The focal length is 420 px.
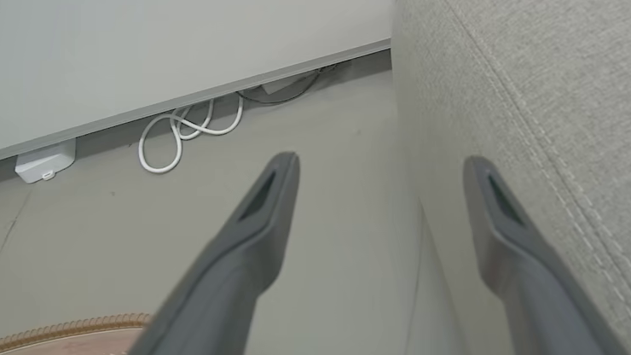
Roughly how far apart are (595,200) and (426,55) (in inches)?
6.69

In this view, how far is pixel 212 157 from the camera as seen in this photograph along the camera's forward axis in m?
0.754

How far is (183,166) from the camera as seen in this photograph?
0.759 metres

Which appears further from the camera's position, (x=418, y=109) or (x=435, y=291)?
(x=435, y=291)

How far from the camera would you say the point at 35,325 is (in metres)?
0.627

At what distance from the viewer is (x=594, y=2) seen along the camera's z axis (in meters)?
0.187

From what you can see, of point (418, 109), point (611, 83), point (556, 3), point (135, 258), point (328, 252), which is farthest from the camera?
point (135, 258)

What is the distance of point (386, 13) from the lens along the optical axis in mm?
672

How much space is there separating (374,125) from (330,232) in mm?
211

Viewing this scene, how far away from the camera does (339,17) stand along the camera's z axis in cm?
67.4

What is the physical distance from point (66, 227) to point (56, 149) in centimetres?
18.2

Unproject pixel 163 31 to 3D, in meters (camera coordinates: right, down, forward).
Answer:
(-0.232, -0.226, 0.666)

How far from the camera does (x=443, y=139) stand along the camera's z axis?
25.1cm

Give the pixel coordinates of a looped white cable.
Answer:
[183,127]

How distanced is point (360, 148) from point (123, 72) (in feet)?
1.315

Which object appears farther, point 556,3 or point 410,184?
point 410,184

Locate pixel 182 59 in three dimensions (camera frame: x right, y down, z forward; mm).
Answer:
(-215, -193, 704)

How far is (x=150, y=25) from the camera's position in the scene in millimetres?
656
